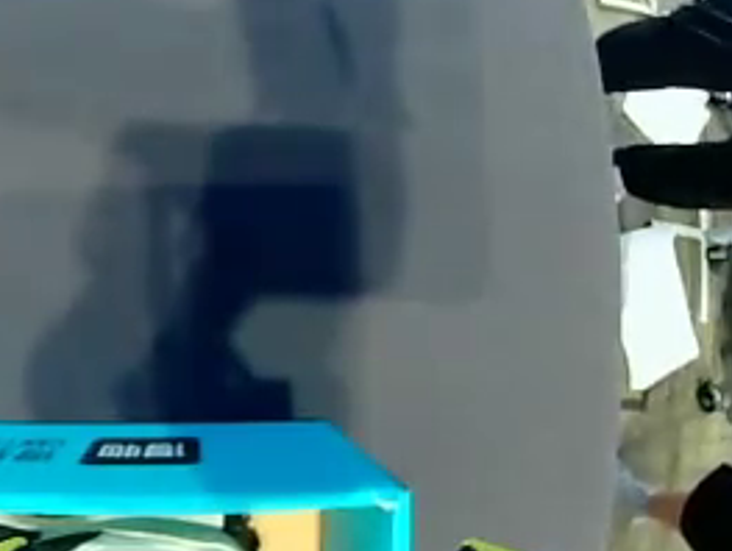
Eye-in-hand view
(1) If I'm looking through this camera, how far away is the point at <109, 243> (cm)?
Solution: 32.6 centimeters
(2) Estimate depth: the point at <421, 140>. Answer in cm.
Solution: 38.7 centimeters
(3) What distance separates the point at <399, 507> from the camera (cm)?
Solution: 22.1 centimeters
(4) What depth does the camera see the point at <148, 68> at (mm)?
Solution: 339 millimeters
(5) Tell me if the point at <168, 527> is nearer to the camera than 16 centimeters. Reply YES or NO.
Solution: NO
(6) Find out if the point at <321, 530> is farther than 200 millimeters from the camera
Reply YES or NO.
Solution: YES
